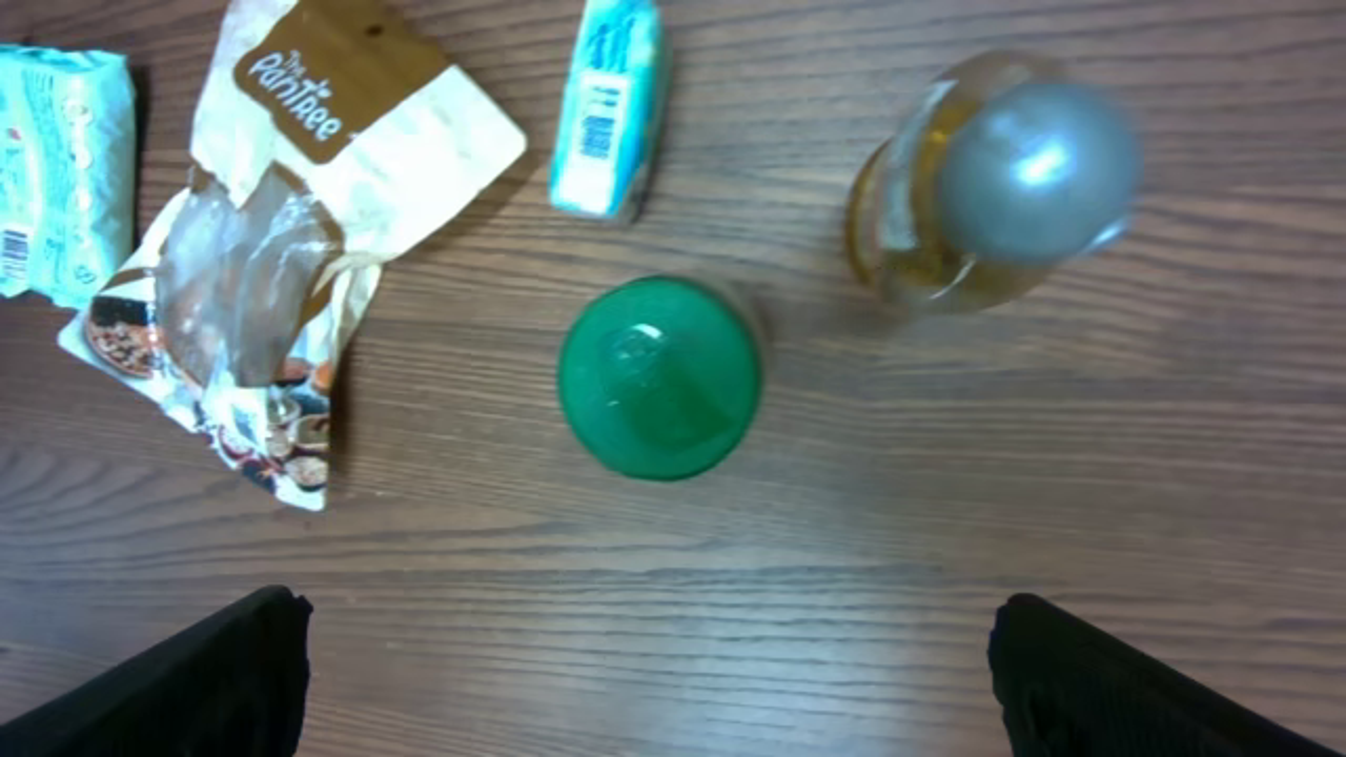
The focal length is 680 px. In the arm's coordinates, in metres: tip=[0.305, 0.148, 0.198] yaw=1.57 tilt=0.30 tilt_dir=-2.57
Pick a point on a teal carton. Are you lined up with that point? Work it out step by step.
Teal carton: at (619, 64)
Going straight down, the gripper lands at: (732, 417)
Offset right in the picture ≈ -0.045 m
Offset up in the picture ≈ 0.115 m
Picture right, in the arm's axes = (cos(yaw), sin(yaw)) = (cos(1.57), sin(1.57)) = (0.001, 1.000)
Picture up, in the arm's axes = (-sin(yaw), cos(yaw)) = (-1.000, 0.001)
Move = offset right · picture right + offset up · picture up = -0.045 · (0.001, 1.000) + 0.115 · (-1.000, 0.001) = (-0.115, -0.045) m
Target = tip + move = (0.305, 0.148) + (-0.115, -0.045) = (0.190, 0.103) m
Length of the move = √((-0.115)² + (-0.045)²) = 0.123 m
Lined up (within 0.02 m)? 0.123 ≥ 0.02, so no
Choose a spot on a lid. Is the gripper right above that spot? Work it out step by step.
Lid: at (661, 358)
Going straight down, the gripper lands at: (732, 417)
Offset right in the picture ≈ -0.023 m
Offset up in the picture ≈ 0.018 m
Picture right, in the arm's axes = (cos(yaw), sin(yaw)) = (cos(1.57), sin(1.57)) = (0.001, 1.000)
Picture up, in the arm's axes = (-sin(yaw), cos(yaw)) = (-1.000, 0.001)
Move = offset right · picture right + offset up · picture up = -0.023 · (0.001, 1.000) + 0.018 · (-1.000, 0.001) = (-0.018, -0.023) m
Target = tip + move = (0.305, 0.148) + (-0.018, -0.023) = (0.287, 0.125) m
Length of the move = √((-0.018)² + (-0.023)²) = 0.029 m
Lined up (within 0.02 m)? 0.029 ≥ 0.02, so no
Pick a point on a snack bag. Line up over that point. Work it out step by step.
Snack bag: at (352, 139)
Going straight down, the gripper lands at: (732, 417)
Offset right in the picture ≈ -0.149 m
Offset up in the picture ≈ 0.092 m
Picture right, in the arm's axes = (cos(yaw), sin(yaw)) = (cos(1.57), sin(1.57)) = (0.001, 1.000)
Picture up, in the arm's axes = (-sin(yaw), cos(yaw)) = (-1.000, 0.001)
Move = offset right · picture right + offset up · picture up = -0.149 · (0.001, 1.000) + 0.092 · (-1.000, 0.001) = (-0.092, -0.149) m
Target = tip + move = (0.305, 0.148) + (-0.092, -0.149) = (0.213, -0.001) m
Length of the move = √((-0.092)² + (-0.149)²) = 0.175 m
Lined up before the move (within 0.02 m)? 0.175 ≥ 0.02, so no
